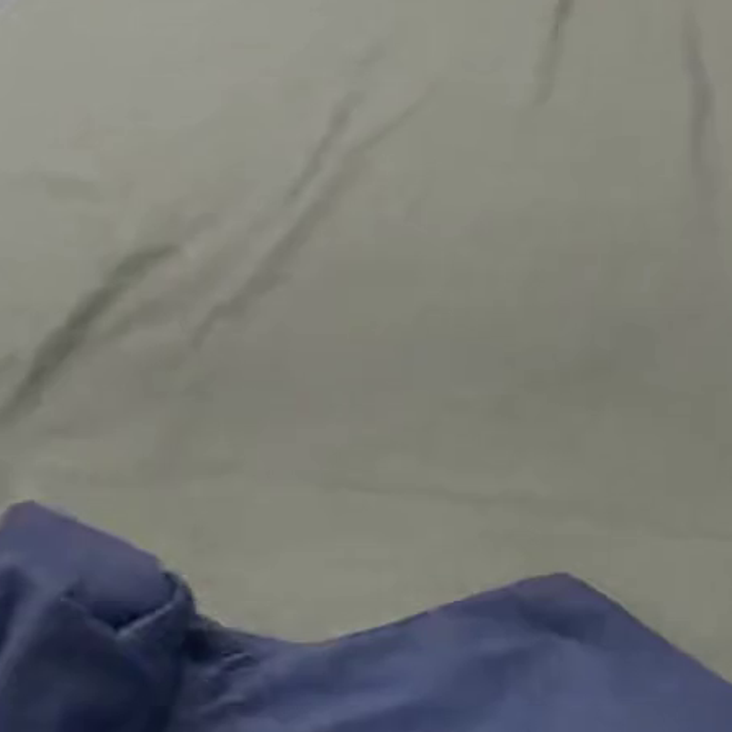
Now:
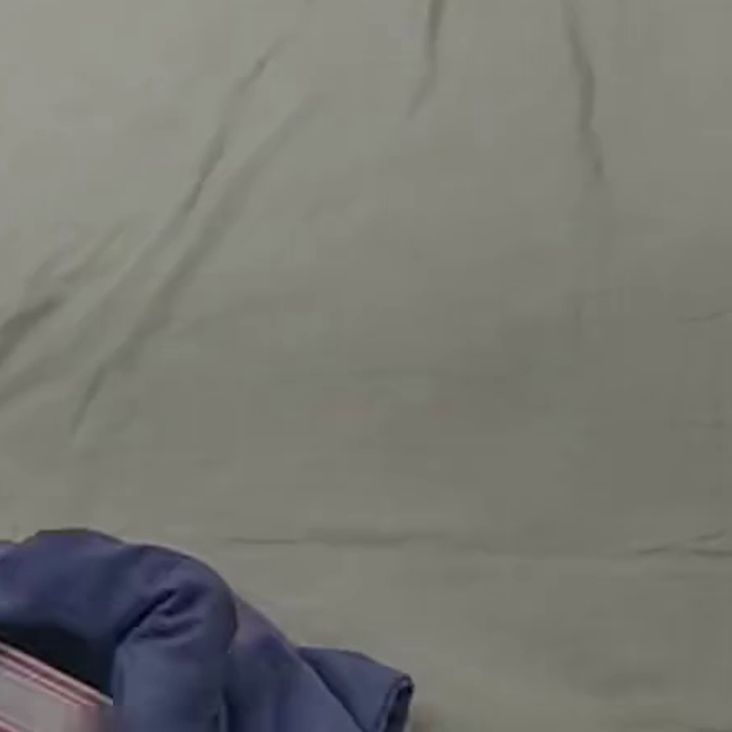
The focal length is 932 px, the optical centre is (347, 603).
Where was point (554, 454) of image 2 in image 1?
[640, 440]
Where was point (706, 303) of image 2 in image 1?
out of view
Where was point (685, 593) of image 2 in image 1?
out of view
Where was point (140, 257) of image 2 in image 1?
[256, 215]
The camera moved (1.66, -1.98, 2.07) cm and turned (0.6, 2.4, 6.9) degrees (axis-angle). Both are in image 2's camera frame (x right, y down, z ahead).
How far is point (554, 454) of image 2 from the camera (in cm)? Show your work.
Match in image 1: (640, 440)
Lens distortion: too large to triangulate
Depth by eye ≈ 37.2 cm
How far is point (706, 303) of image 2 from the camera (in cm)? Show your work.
Match in image 1: out of view, so can't triangulate
Depth by eye ≈ 38.9 cm
